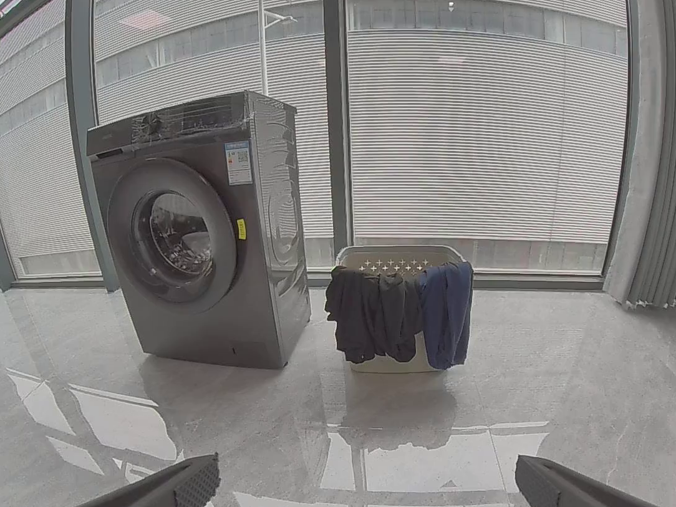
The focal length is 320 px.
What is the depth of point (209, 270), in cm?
88.3
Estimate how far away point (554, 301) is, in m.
1.440
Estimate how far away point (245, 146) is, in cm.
73.9
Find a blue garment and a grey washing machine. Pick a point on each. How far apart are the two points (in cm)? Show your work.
Blue garment: pixel (447, 287), depth ≈ 83.6 cm
Grey washing machine: pixel (197, 184), depth ≈ 75.8 cm
Offset in the image plane ≈ 69.7 cm
Depth offset = 83.6 - 75.8 = 7.8 cm
Total distance = √(offset in the image plane² + depth offset²) = √(69.7² + 7.8²) = 70.1 cm
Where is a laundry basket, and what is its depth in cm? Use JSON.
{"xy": [410, 261], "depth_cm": 110.0}
